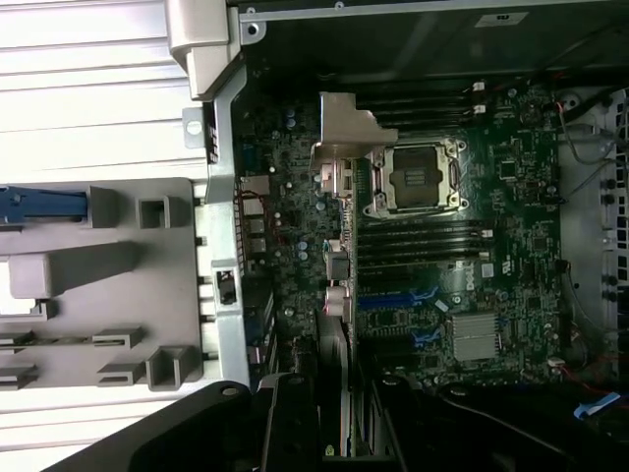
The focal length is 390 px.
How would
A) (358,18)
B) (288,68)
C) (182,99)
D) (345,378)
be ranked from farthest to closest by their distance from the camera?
1. (182,99)
2. (288,68)
3. (358,18)
4. (345,378)

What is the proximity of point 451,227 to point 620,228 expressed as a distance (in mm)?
173

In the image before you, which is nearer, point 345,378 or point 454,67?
point 345,378

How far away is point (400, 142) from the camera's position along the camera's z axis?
1.202 ft

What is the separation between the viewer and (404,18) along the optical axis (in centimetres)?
22.9

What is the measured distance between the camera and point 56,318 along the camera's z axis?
386 mm

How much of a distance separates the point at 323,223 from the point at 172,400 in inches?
9.50

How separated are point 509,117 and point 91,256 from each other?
0.392 m

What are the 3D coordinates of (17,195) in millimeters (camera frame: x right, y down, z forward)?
(-201, -31, 260)

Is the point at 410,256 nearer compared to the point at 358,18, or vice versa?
the point at 358,18

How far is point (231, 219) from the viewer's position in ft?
0.725

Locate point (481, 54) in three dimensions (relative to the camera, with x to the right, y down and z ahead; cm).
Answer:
(13.7, -15.3, 31.4)

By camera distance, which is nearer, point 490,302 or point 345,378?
point 345,378

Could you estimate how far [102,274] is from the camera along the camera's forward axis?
0.325m

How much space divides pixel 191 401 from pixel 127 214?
334 mm

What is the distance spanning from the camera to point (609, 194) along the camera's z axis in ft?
1.263

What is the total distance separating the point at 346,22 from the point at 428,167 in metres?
0.177

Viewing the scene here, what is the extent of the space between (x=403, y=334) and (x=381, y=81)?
244 mm

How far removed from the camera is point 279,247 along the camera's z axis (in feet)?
1.212

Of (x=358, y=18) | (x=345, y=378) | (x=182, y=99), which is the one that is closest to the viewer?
(x=345, y=378)

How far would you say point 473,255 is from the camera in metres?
0.370

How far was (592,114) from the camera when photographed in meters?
0.388

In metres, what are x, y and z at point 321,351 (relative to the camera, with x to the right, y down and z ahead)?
(0.003, 0.041, 0.144)
